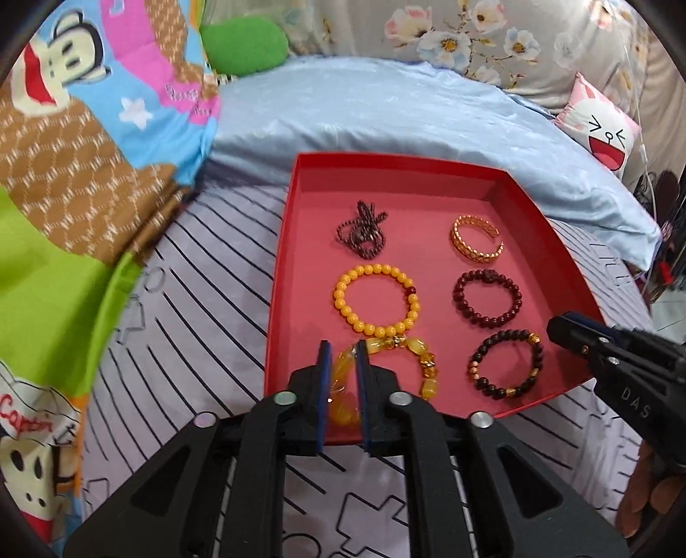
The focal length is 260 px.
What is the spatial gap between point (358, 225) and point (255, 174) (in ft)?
0.67

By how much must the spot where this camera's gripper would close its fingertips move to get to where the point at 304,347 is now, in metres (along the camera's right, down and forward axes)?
(-0.025, 0.010, 0.036)

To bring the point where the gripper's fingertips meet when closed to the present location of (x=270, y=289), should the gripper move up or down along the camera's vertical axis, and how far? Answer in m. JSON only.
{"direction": "up", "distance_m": 0.027}

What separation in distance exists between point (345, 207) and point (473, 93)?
0.78m

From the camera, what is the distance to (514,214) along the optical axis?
24.2cm

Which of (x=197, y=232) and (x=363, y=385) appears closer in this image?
(x=363, y=385)

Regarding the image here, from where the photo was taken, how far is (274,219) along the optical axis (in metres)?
0.24

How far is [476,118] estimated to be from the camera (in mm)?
426

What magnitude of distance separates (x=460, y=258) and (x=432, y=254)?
28 mm

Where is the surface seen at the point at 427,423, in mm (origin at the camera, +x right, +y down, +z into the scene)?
(23, 40, 62)

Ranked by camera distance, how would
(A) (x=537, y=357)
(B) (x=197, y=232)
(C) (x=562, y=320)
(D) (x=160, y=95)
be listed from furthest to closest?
(D) (x=160, y=95), (B) (x=197, y=232), (A) (x=537, y=357), (C) (x=562, y=320)

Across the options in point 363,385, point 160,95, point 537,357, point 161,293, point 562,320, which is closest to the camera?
point 363,385

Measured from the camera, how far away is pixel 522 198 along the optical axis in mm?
226

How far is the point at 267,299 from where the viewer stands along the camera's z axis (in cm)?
19.1

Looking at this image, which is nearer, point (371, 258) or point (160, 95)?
point (371, 258)

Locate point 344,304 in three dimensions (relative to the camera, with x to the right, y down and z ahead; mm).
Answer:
(1, 17, 184)

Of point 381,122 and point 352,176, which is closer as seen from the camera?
point 352,176

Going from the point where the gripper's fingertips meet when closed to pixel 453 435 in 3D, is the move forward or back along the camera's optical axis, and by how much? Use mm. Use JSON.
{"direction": "back", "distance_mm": 68}

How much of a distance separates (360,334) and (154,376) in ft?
0.50

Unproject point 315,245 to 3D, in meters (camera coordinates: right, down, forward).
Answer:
(-0.023, -0.028, 0.222)

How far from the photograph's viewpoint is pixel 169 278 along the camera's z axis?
0.20 meters

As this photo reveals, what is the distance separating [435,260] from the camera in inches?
8.63

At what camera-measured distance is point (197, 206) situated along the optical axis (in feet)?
0.85

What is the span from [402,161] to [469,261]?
11.8 centimetres

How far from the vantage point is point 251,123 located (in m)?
0.32

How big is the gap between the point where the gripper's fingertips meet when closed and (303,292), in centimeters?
7.3

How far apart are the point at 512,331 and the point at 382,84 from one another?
0.63 m
